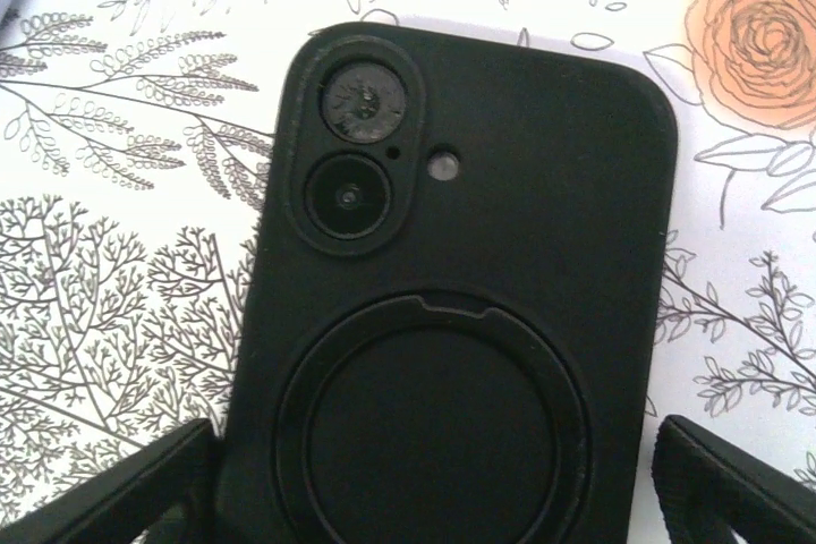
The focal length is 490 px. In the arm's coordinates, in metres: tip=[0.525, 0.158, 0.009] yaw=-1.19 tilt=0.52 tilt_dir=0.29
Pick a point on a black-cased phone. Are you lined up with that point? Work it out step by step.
Black-cased phone: at (450, 306)
Where the gripper would land: (443, 449)
Gap right in the picture ≈ 0.001 m
Gap up in the picture ≈ 0.027 m
Picture right, in the arm's axes = (cos(yaw), sin(yaw)) = (cos(-1.19), sin(-1.19)) = (0.372, -0.928)
Picture up, in the arm's axes = (-sin(yaw), cos(yaw)) = (0.928, 0.372)
Move = gap right × picture right + gap up × picture up = 0.001 × (0.372, -0.928) + 0.027 × (0.928, 0.372) = (0.025, 0.009) m
New position = tip + move = (0.525, 0.158) + (0.025, 0.009) = (0.550, 0.167) m
Length of the move = √(0.025² + 0.009²) = 0.027 m
Lined up (within 0.02 m)? 0.027 ≥ 0.02, so no
